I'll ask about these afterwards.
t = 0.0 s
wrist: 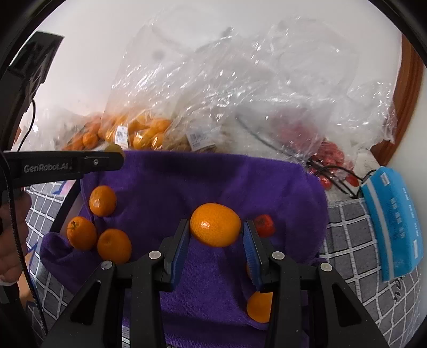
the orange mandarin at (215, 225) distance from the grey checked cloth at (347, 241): 17.8 centimetres.
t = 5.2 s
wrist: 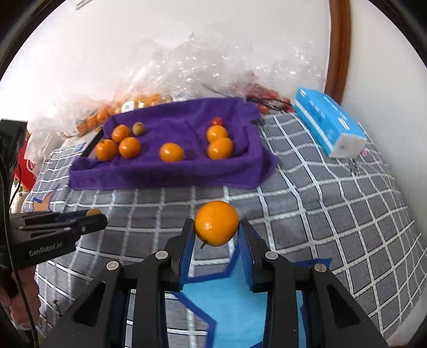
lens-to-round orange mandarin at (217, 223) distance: 10.5 centimetres.
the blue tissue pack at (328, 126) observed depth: 20.9 centimetres.
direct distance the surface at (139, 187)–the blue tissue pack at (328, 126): 30.6 centimetres.
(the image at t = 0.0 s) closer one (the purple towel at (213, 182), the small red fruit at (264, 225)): The small red fruit.
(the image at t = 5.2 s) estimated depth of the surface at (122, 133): 28.4 centimetres.
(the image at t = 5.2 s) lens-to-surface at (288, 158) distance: 23.4 centimetres.
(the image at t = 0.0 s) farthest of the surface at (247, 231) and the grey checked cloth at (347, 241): The grey checked cloth at (347, 241).
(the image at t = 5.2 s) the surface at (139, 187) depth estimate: 21.7 centimetres.
